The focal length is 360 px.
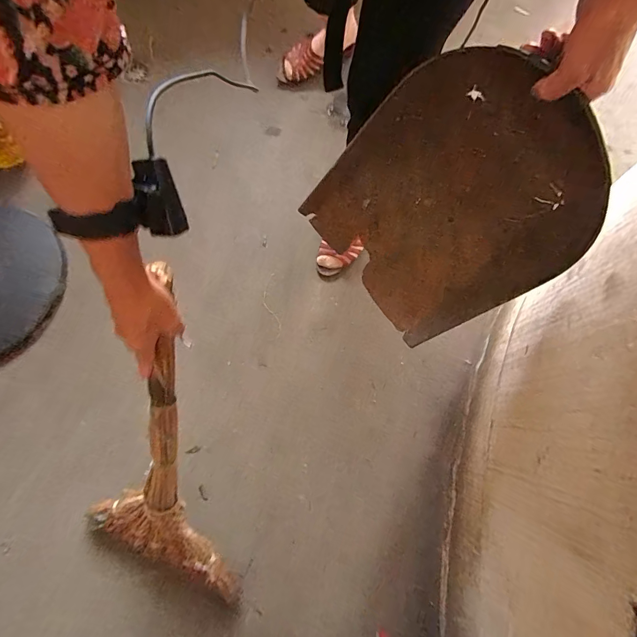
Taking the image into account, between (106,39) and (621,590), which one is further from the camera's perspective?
(621,590)

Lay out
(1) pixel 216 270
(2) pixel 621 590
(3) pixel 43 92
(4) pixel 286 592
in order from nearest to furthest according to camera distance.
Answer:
(3) pixel 43 92
(2) pixel 621 590
(4) pixel 286 592
(1) pixel 216 270

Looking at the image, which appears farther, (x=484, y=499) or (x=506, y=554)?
(x=484, y=499)

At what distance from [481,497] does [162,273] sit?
56.6 centimetres

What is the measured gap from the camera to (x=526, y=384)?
0.507 metres

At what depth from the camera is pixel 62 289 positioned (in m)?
0.817

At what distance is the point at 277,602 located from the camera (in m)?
0.675

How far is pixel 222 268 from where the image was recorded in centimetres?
82.5

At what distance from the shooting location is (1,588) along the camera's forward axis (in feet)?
2.263

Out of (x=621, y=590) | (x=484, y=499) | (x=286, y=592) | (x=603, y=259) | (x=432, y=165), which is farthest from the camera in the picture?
(x=286, y=592)

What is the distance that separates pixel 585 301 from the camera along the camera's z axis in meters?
0.434

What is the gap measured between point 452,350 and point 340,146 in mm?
575

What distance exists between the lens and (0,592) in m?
0.689

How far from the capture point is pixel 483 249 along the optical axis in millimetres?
484

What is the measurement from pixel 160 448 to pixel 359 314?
0.477 meters

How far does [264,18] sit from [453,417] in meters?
1.184

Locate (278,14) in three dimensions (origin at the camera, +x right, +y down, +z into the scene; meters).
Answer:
(-0.116, -0.881, 1.045)

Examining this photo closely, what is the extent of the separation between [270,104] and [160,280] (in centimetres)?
77.5

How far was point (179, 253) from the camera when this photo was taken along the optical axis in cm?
79.4

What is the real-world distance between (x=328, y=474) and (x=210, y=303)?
17.48 inches

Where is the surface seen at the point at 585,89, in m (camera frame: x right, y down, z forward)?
(0.244, -0.210, 0.330)

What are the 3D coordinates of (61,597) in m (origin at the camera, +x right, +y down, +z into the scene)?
(-0.491, 0.532, 0.688)

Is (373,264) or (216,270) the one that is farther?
(216,270)
